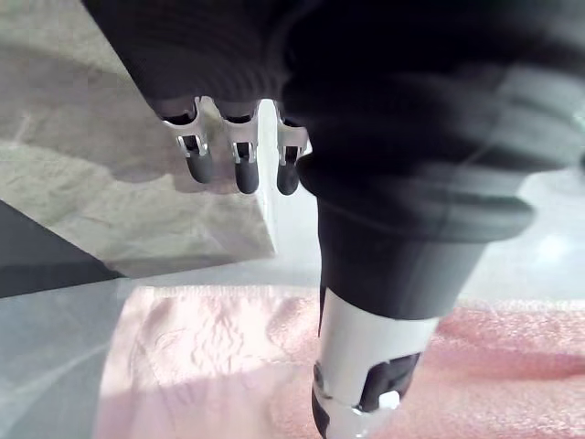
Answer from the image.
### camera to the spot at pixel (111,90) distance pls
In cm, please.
12.1

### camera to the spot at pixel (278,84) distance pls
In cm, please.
6.6

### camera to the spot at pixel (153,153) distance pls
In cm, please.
15.8

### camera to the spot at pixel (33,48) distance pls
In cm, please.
10.2

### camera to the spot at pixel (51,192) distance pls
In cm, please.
17.1

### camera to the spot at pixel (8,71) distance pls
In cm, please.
10.7

